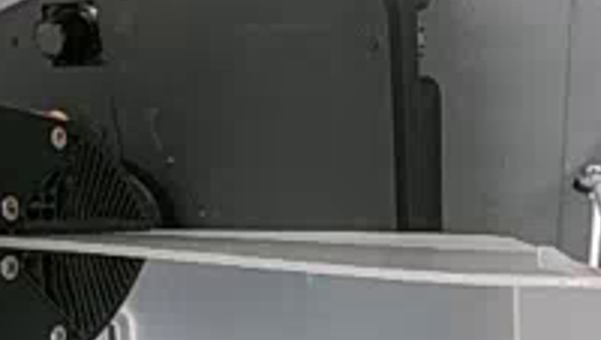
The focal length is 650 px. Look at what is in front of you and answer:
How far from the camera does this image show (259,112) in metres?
0.66

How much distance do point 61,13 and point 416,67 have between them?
359 millimetres

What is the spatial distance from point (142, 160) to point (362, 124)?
0.809 ft

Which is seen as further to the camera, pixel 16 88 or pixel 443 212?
pixel 443 212

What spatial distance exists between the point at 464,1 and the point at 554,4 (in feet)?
0.38

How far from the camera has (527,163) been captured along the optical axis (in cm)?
91.5

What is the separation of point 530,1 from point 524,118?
0.15 m

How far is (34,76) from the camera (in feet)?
2.39

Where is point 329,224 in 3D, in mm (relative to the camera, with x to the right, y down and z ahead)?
(30, 56, 664)

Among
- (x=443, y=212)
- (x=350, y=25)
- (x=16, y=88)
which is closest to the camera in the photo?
(x=350, y=25)

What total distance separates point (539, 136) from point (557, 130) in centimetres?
2.5

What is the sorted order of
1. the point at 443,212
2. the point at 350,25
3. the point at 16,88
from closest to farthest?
the point at 350,25
the point at 16,88
the point at 443,212

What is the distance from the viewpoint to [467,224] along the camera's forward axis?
966 mm

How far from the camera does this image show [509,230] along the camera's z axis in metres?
0.95

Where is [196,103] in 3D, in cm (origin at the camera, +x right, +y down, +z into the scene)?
(-10.3, -6.5, 67.7)

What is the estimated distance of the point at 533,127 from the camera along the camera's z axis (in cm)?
89.9

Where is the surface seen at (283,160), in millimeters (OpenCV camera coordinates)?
(-15, -8, 663)

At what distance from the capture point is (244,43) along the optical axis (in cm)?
64.5

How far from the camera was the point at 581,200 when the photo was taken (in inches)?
35.60

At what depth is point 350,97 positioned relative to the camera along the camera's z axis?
2.049 feet

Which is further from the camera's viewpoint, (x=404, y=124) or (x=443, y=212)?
(x=443, y=212)

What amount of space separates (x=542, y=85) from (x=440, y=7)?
175 millimetres

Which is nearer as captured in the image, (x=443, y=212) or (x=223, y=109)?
(x=223, y=109)
